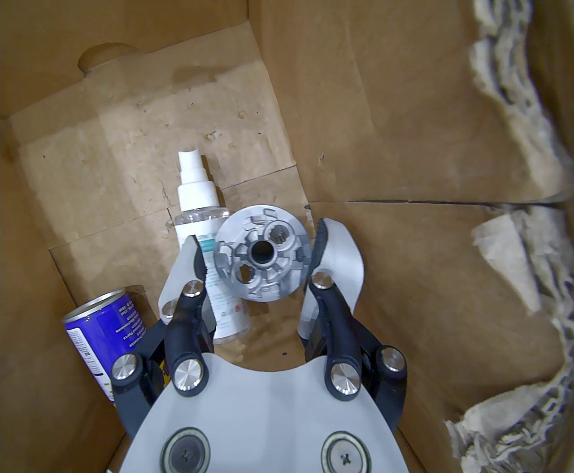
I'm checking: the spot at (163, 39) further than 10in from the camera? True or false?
false
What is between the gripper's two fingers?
A round grey metal part
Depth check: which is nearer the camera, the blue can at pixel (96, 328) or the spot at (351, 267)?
The spot at (351, 267) is in front.
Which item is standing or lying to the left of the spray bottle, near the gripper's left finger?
A blue can is to the left of the spray bottle.
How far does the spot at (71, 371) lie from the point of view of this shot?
The depth is 6.4in.
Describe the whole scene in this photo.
A two-fingered gripper reaches into a brown cardboard box, with a round grey metal part between its fingers. A clear spray bottle with a white top and a blue can are also in the box. Torn, ragged cardboard edges run along the right side.
